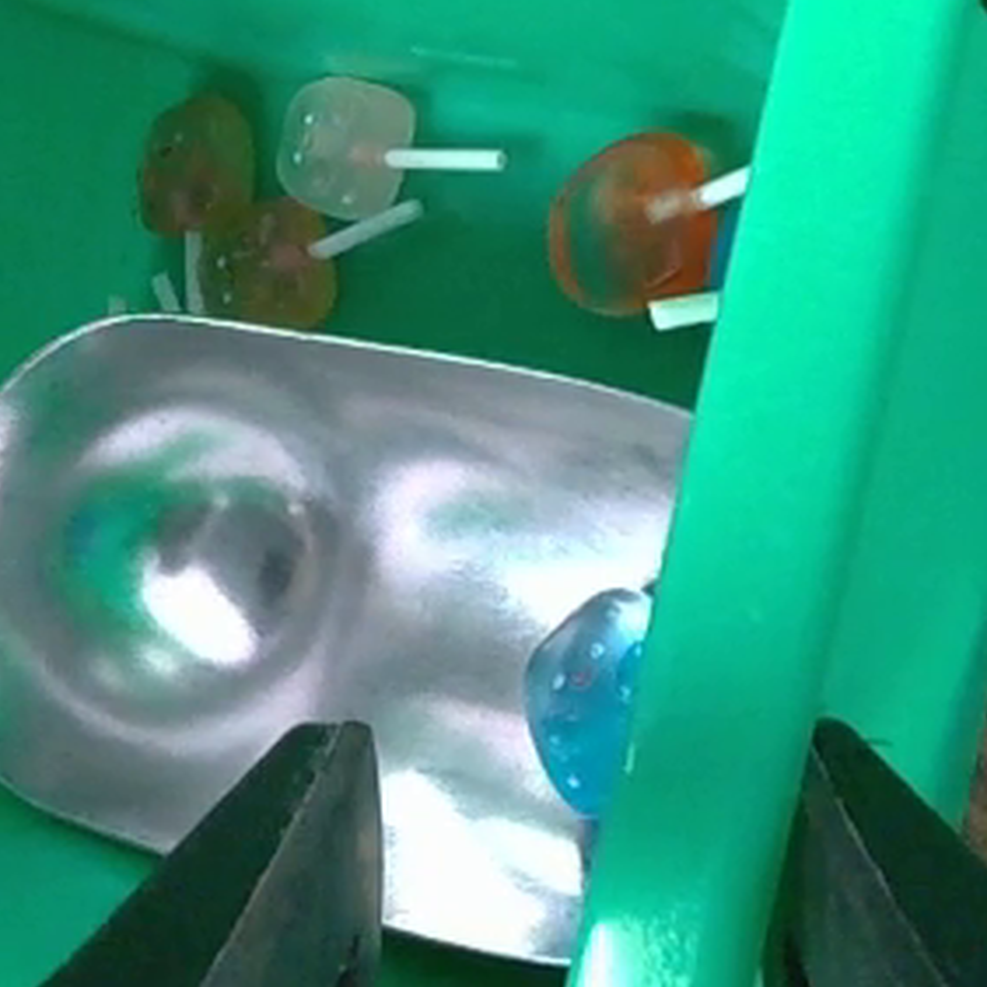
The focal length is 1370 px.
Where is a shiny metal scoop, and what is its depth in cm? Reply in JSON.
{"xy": [204, 537], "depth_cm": 16.3}
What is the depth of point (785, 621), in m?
0.082
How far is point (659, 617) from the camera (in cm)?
8.6
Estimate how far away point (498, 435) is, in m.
0.149
